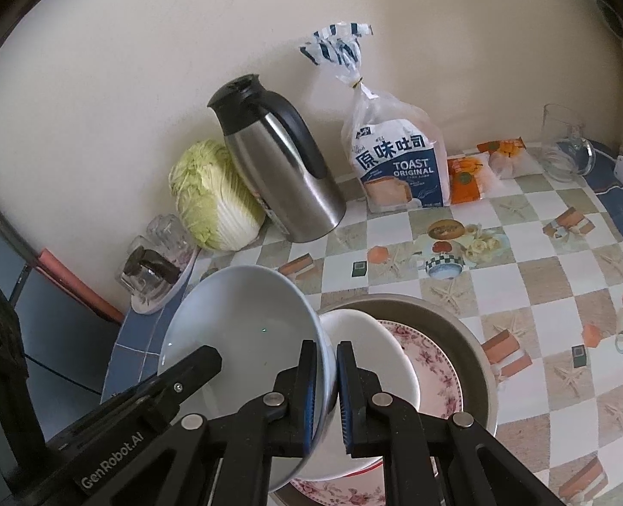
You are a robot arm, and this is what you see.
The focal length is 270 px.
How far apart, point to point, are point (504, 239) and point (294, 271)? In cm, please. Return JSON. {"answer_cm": 30.9}
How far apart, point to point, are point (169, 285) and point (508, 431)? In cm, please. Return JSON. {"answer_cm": 63.7}
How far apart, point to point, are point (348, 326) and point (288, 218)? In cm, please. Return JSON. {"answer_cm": 26.6}
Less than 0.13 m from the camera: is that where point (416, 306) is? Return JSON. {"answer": false}
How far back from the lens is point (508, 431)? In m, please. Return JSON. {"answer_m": 0.152}
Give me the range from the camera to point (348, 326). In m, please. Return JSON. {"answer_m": 0.166}
